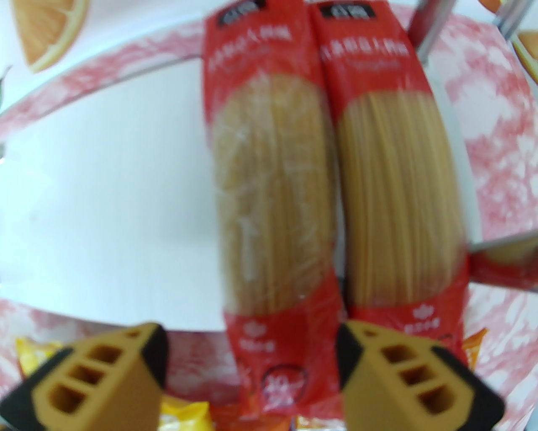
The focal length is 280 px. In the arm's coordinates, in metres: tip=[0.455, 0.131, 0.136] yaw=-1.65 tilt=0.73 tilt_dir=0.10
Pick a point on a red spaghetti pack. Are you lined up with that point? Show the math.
Red spaghetti pack: pixel (267, 120)
Where the gripper would land if it went straight down: (268, 327)
Error right in the image ≈ 0.002 m
Error up in the image ≈ 0.098 m
Image right, in the arm's axes = (cos(yaw), sin(yaw)) = (cos(-1.65), sin(-1.65)) = (-0.079, -0.997)
Image up, in the arm's axes = (-sin(yaw), cos(yaw)) = (0.997, -0.079)
Move = error right * image right + error up * image up = 0.002 * (-0.079, -0.997) + 0.098 * (0.997, -0.079) = (0.098, -0.010) m
Goal = tip + move = (0.455, 0.131) + (0.098, -0.010) = (0.553, 0.121) m
Distance to move = sqrt(0.098^2 + (-0.010)^2) = 0.099 m
Lined up (within 0.02 m)? 0.099 >= 0.02, so no
